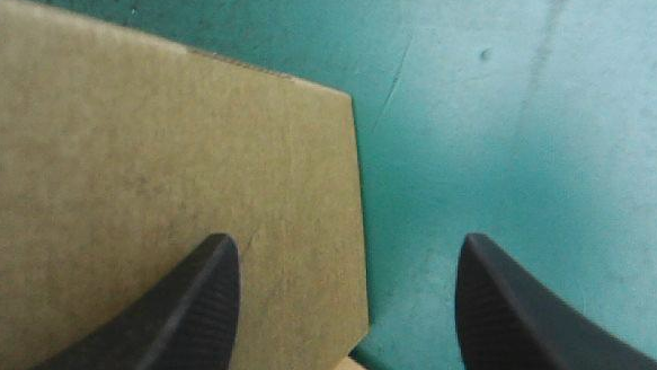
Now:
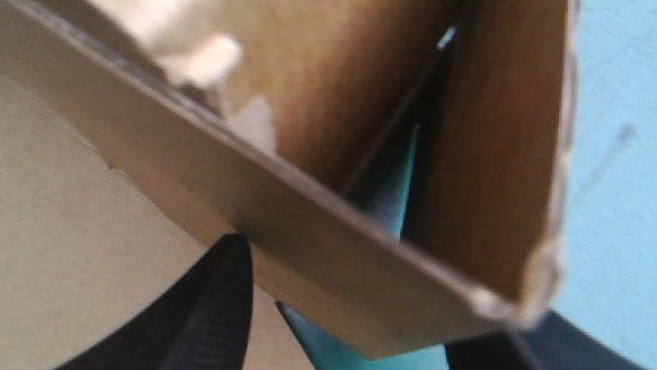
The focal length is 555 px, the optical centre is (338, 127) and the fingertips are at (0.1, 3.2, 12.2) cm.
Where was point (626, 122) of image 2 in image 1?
out of view
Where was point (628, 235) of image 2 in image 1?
[601, 99]
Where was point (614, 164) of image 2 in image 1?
[560, 27]
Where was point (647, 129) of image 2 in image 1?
out of view
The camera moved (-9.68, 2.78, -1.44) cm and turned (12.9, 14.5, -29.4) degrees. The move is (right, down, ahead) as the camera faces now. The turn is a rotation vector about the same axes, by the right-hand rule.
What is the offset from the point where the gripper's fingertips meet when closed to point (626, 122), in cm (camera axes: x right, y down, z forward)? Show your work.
Match in image 1: out of view, so can't triangulate
Depth ≈ 25.7 cm
Right of the camera = (x - centre x) × depth / focal length = (626 - 338) × 25.7 / 555 = 13.3 cm
Down from the camera = (y - centre y) × depth / focal length = (122 - 127) × 25.7 / 555 = -0.2 cm
From the fingertips = (right, down, depth) - fingertips = (13.3, -0.2, 25.7) - (0.1, 3.2, 12.2) = (13.2, -3.4, 13.5) cm
Between the fingers? no
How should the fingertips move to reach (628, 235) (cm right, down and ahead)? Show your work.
Match in image 1: (601, 99)
Lens distortion: small
Corrected for the turn = (601, 99) rotated by (-12.9, -14.5, 29.4) degrees = (406, 311)
Shift in x = 406 - 628 = -222 px
Pixels from centre = 406 - 338 = 68 px
Depth = (focal length × move right - pixels from centre × move ahead) / shift = (555 × (-9.68) - 68 × (-1.44)) / (-222) = (-5372.4 - (-97.92)) / (-222) = -5274.48 / (-222) = 23.8 cm
Right of the camera ≈ 12.3 cm
Down from the camera ≈ 4.6 cm
From the fingertips = (right, down, depth) - fingertips = (12.3, 4.6, 23.8) - (0.1, 3.2, 12.2) = (12.2, 1.4, 11.6) cm
Between the fingers? no
